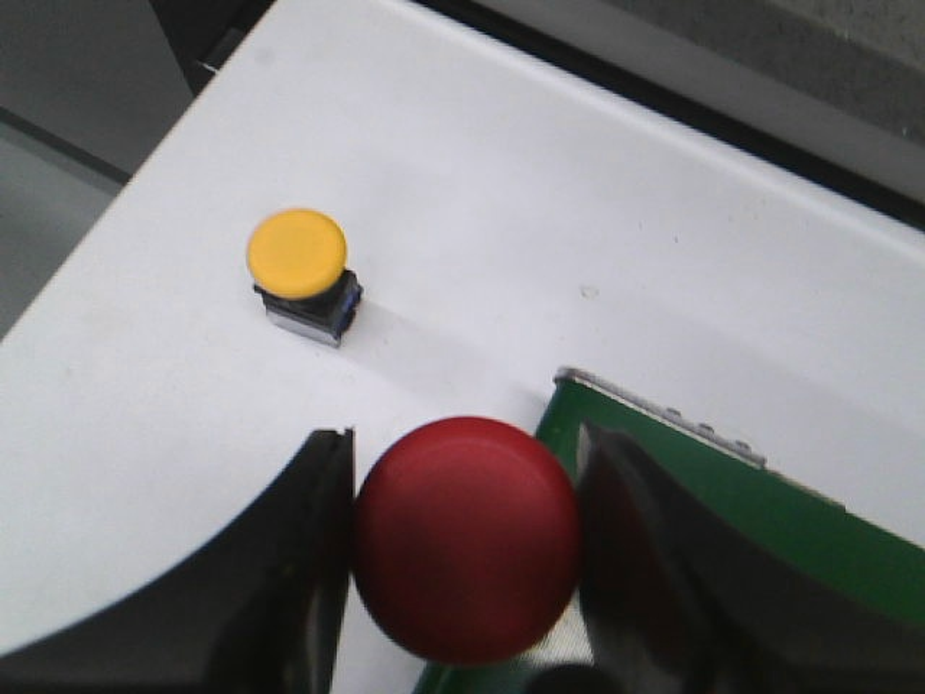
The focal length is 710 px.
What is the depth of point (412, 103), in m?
0.386
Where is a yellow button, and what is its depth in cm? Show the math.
Position in the image: (297, 249)
Edges: (247, 254), (346, 254)
Apparent span = 346 - 247 = 99 px
Actual span ≈ 3.7 cm
Distance from the camera = focal length · actual span / apparent span = 710 · 3.7 / 99 = 26.5 cm
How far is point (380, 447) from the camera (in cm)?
32.3
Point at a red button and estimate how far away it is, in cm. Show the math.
Position in the image: (467, 557)
Edges: (356, 541), (578, 541)
Apparent span = 578 - 356 = 222 px
Actual span ≈ 3.5 cm
Distance from the camera = focal length · actual span / apparent span = 710 · 3.5 / 222 = 11.2 cm
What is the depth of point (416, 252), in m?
0.357
